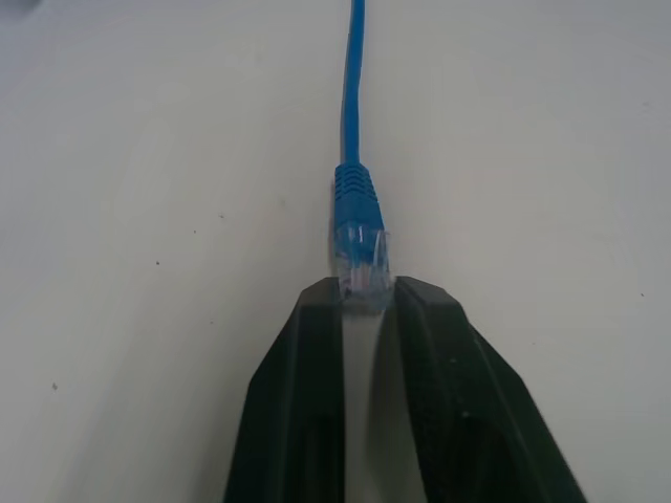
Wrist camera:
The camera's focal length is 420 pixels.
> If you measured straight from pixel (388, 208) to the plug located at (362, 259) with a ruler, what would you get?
22 millimeters.
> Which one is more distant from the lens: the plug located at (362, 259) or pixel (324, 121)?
Pixel (324, 121).
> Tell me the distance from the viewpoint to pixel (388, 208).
112 millimeters.
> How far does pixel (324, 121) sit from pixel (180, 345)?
76 millimeters.
